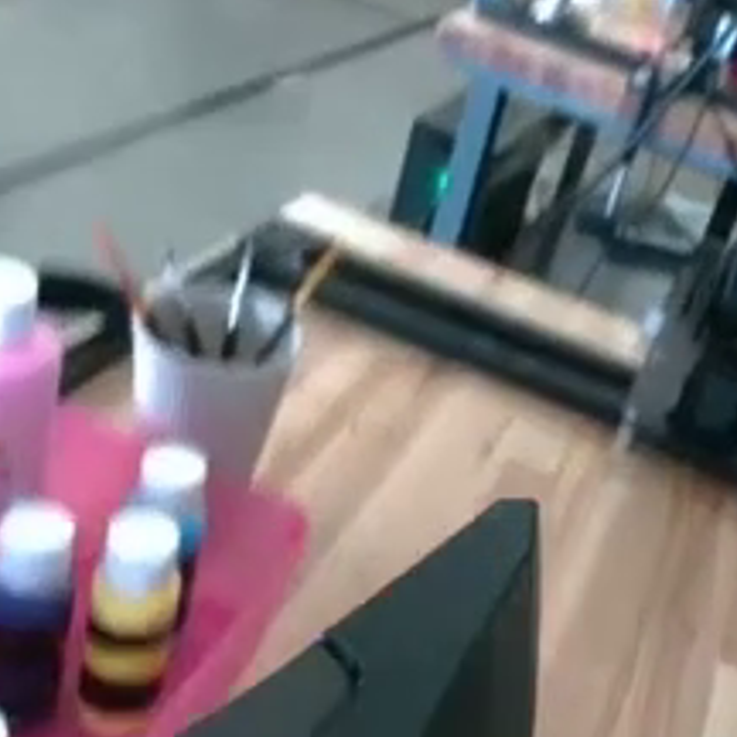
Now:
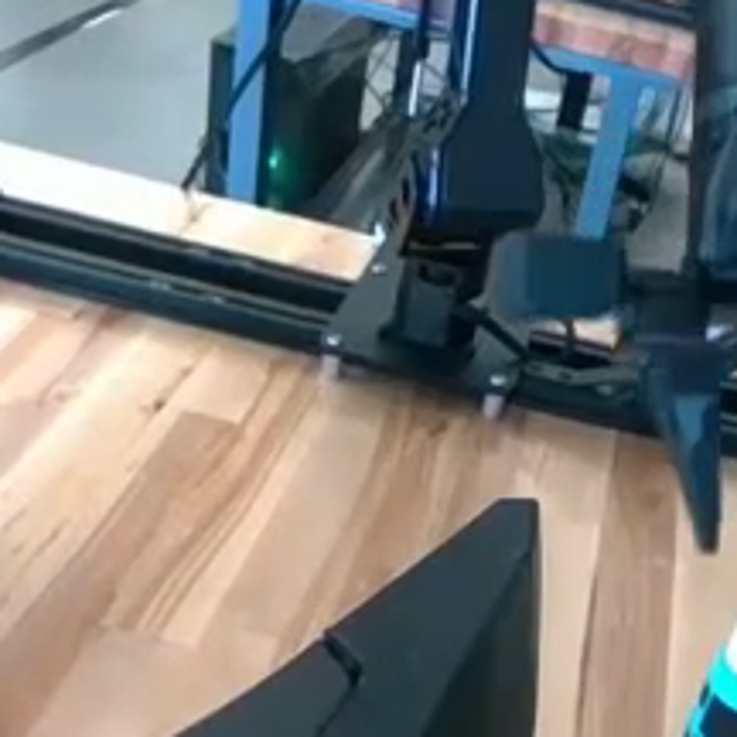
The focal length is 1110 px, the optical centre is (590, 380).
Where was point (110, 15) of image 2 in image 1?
[296, 79]
